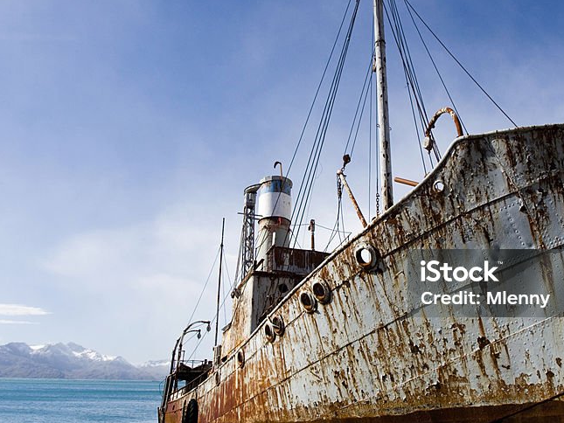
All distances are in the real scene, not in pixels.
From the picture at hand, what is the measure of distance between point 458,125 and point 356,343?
4127mm

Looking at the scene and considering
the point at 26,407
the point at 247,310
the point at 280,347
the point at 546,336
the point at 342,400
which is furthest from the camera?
the point at 26,407

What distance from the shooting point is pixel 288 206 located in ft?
64.6

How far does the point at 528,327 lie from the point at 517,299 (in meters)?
0.42

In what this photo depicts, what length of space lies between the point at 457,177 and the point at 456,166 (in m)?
0.18

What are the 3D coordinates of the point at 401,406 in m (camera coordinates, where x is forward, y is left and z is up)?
(8.47, -1.98, -3.21)

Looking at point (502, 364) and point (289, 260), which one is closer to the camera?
point (502, 364)

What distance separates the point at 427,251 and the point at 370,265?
41.1 inches

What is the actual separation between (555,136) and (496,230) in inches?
63.9

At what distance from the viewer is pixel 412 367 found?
825 cm

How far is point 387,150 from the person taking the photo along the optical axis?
11.2 meters

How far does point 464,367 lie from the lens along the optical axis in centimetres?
774

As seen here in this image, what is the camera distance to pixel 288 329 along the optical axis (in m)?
10.8

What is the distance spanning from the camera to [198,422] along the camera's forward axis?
2020cm

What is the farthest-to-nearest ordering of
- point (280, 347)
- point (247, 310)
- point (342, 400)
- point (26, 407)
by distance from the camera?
point (26, 407) → point (247, 310) → point (280, 347) → point (342, 400)

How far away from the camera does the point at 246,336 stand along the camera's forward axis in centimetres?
1557

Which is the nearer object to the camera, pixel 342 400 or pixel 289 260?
pixel 342 400

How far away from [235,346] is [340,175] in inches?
260

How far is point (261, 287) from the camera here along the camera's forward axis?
15603 mm

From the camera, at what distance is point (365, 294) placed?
8.77 meters

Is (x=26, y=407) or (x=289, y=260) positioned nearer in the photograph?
(x=289, y=260)

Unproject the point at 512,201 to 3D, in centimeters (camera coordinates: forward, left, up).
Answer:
(742, -346, 15)

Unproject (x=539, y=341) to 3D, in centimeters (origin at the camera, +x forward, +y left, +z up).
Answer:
(720, -372, -187)
